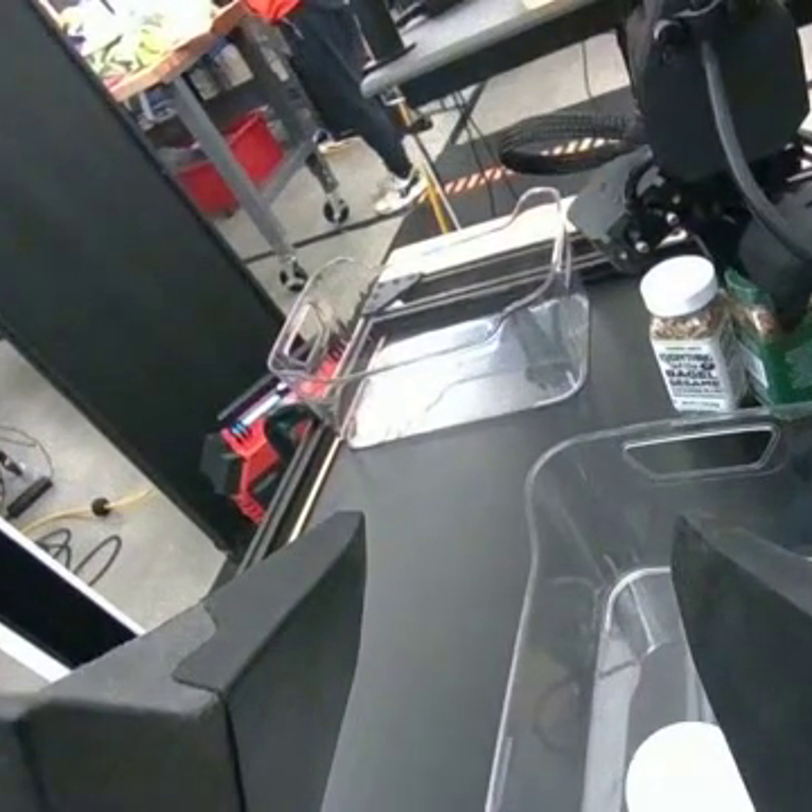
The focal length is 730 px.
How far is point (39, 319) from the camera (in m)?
1.512
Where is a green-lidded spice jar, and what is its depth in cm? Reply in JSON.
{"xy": [788, 357], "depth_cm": 43.0}
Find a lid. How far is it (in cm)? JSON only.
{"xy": [677, 285], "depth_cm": 44.3}
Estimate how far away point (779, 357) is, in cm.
43.1
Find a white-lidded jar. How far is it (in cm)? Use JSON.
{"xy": [691, 330], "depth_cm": 44.3}
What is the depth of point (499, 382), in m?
0.580
